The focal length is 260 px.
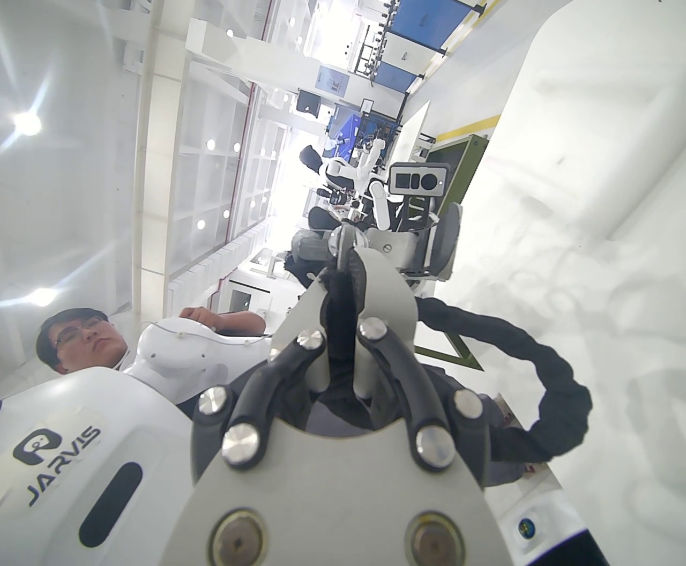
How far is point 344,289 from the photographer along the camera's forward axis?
5.02 inches

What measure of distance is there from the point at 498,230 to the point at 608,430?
1.076 feet

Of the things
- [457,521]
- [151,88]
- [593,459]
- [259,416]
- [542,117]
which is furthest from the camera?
[151,88]

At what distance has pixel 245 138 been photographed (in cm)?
607.2

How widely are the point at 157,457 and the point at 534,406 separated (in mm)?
421

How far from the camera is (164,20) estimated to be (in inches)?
126.55

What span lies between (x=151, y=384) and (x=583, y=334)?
55.6 centimetres

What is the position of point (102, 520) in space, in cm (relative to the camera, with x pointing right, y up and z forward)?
(-19.8, -20.5, 18.4)

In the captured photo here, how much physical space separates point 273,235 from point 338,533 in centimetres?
769.7

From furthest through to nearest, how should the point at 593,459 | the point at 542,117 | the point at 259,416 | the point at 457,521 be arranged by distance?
the point at 542,117, the point at 593,459, the point at 259,416, the point at 457,521

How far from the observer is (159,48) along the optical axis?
3.368 m

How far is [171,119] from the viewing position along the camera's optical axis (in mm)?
3666

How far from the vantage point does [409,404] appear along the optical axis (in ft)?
0.232

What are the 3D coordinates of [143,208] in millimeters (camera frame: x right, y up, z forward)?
(-3181, 1043, 4038)

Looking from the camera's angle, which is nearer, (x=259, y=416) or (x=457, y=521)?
(x=457, y=521)

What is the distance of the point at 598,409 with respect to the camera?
0.727 feet

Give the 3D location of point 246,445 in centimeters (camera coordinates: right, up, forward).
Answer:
(-2.3, -4.2, 6.0)

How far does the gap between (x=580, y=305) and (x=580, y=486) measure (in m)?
0.179

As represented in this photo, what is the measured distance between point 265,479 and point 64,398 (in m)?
0.340

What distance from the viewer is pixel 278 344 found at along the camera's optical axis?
9.5cm

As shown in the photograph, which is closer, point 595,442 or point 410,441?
point 410,441

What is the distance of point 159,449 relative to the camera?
0.257m

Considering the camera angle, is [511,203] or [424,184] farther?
[511,203]
